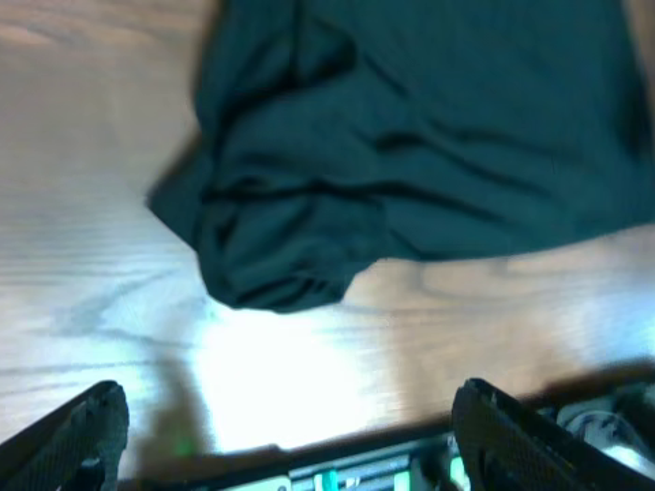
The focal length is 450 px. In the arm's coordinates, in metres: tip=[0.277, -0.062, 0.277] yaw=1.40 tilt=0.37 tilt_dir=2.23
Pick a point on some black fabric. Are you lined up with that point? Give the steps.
Black fabric: at (427, 124)
Spot straight below the gripper: (205, 226)
Offset right in the image: about 0.196 m
Offset up in the image: about 0.085 m
Image right, in the arm's axes = (cos(yaw), sin(yaw)) = (cos(1.40), sin(1.40)) = (0.170, 0.985)
Image up, in the arm's axes = (-sin(yaw), cos(yaw)) = (-0.985, 0.170)
Move = offset right * image right + offset up * image up = 0.196 * (0.170, 0.985) + 0.085 * (-0.985, 0.170) = (-0.050, 0.208) m
Goal = tip + move = (0.277, -0.062) + (-0.050, 0.208) = (0.227, 0.146) m
Length of the move = sqrt((-0.050)^2 + 0.208^2) = 0.214 m
Lined up (within 0.02 m)? 0.214 >= 0.02, so no
